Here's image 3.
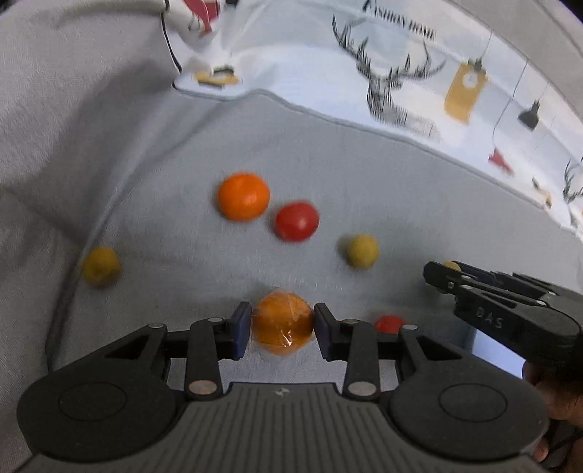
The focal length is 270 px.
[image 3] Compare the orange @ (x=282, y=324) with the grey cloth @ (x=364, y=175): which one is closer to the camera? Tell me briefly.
The orange.

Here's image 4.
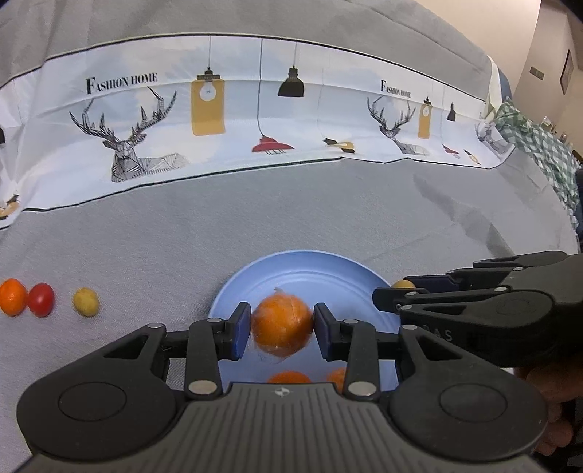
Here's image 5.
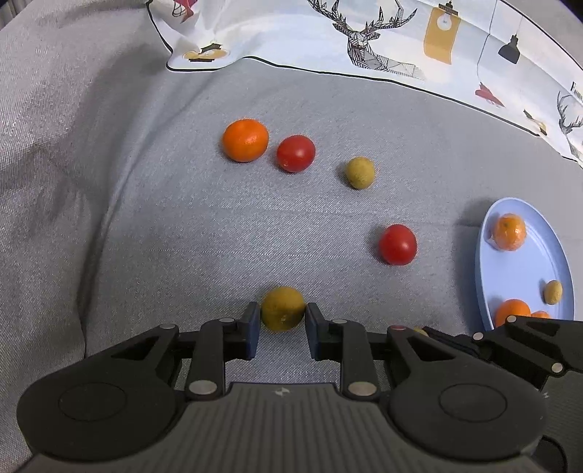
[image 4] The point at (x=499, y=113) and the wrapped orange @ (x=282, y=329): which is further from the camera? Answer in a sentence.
The point at (x=499, y=113), it's more distant.

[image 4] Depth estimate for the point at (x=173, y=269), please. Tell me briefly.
26.2 cm or so.

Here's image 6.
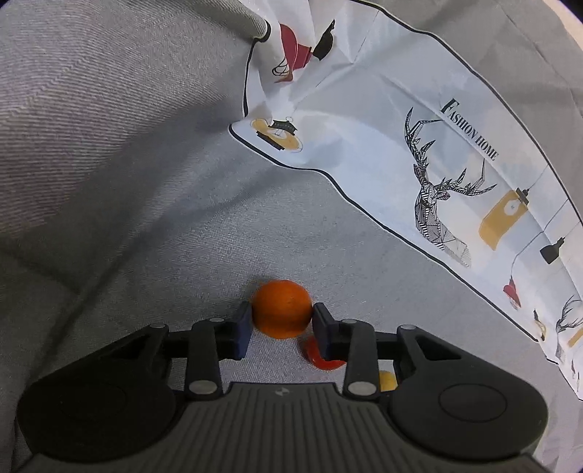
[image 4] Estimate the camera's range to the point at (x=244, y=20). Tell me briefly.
35.7 cm.

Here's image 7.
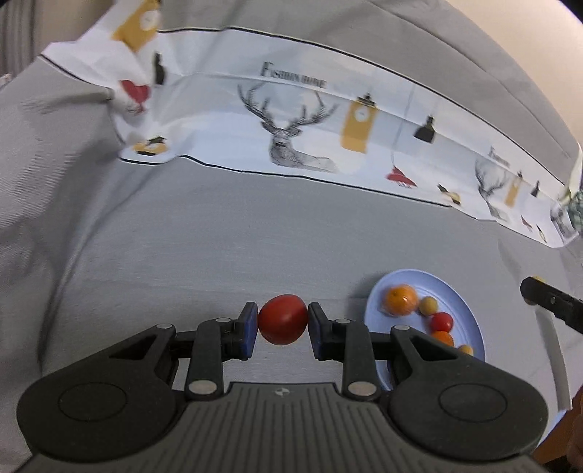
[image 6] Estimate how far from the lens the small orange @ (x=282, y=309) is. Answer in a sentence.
That's 15.0 cm.

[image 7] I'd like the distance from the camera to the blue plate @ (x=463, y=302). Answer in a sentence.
Its depth is about 31.8 cm.

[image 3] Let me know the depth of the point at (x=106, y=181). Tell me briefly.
18.9 cm from the camera.

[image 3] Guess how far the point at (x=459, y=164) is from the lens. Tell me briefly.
Estimated at 31.5 cm.

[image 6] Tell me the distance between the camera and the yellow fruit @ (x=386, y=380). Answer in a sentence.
I'd say 16.9 cm.

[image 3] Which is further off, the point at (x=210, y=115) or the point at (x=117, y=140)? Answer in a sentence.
The more distant is the point at (x=210, y=115).

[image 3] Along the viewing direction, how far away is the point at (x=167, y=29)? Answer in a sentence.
It's roughly 17.9 cm from the lens.

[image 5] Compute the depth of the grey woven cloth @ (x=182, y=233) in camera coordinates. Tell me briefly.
Looks like 19.8 cm.

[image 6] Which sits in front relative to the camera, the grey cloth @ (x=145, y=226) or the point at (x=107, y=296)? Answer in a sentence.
That would be the point at (x=107, y=296).

